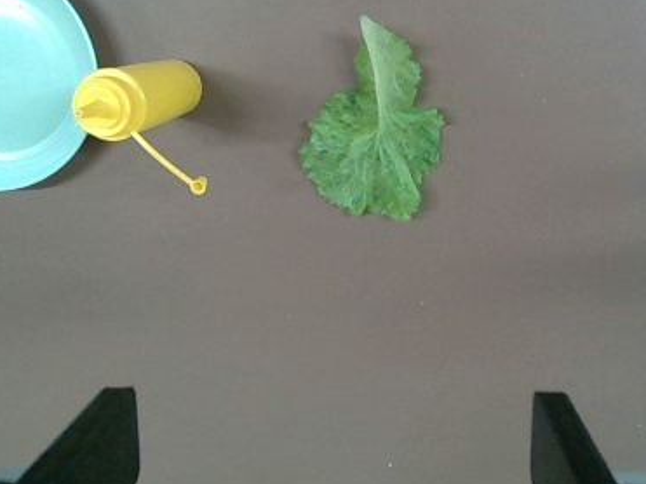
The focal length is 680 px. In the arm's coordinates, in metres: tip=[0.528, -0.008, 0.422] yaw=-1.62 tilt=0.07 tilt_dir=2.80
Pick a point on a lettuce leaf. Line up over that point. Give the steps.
Lettuce leaf: at (368, 155)
Spot straight below the gripper: (377, 146)
Offset right in the image: about -0.008 m
Offset up in the image: about -0.007 m
Image right, in the arm's axes = (cos(yaw), sin(yaw)) = (cos(-1.62), sin(-1.62)) = (-0.049, -0.999)
Image up, in the arm's axes = (-sin(yaw), cos(yaw)) = (0.999, -0.049)
Move = offset right * image right + offset up * image up = -0.008 * (-0.049, -0.999) + (-0.007) * (0.999, -0.049) = (-0.007, 0.008) m
Goal = tip + move = (0.528, -0.008) + (-0.007, 0.008) = (0.521, 0.000) m
Length of the move = sqrt((-0.007)^2 + 0.008^2) = 0.011 m
Lined up already (within 0.02 m)? 0.011 < 0.02, so yes
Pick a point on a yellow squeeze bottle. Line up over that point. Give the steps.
Yellow squeeze bottle: at (121, 103)
Spot straight below the gripper: (377, 146)
Offset right in the image: about -0.159 m
Offset up in the image: about 0.051 m
Image right, in the arm's axes = (cos(yaw), sin(yaw)) = (cos(-1.62), sin(-1.62)) = (-0.049, -0.999)
Image up, in the arm's axes = (-sin(yaw), cos(yaw)) = (0.999, -0.049)
Move = offset right * image right + offset up * image up = -0.159 * (-0.049, -0.999) + 0.051 * (0.999, -0.049) = (0.059, 0.156) m
Goal = tip + move = (0.528, -0.008) + (0.059, 0.156) = (0.587, 0.148) m
Length of the move = sqrt(0.059^2 + 0.156^2) = 0.167 m
Lined up already (within 0.02 m)? 0.167 >= 0.02, so no
